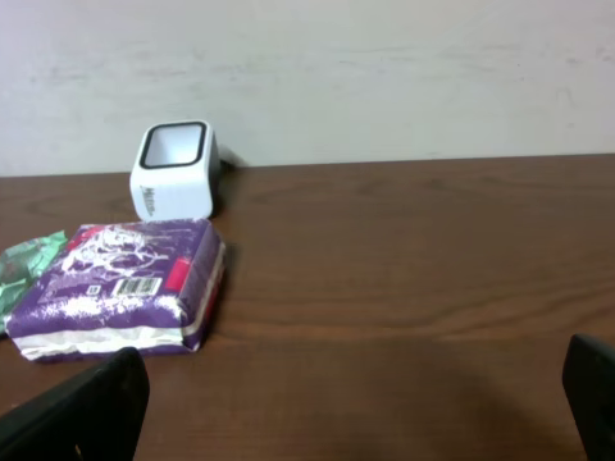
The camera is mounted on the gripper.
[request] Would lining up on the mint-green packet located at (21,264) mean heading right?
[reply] no
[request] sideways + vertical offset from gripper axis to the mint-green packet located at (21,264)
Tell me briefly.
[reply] Move 11.2 inches left and 4.2 inches down.
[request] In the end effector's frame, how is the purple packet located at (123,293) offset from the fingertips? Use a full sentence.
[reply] The gripper should go 6.3 inches left, 3.7 inches down and 6.9 inches forward.
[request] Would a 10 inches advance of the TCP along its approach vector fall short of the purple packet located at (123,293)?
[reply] no
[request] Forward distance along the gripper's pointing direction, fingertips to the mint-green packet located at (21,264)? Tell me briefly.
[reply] 9.4 inches or so.
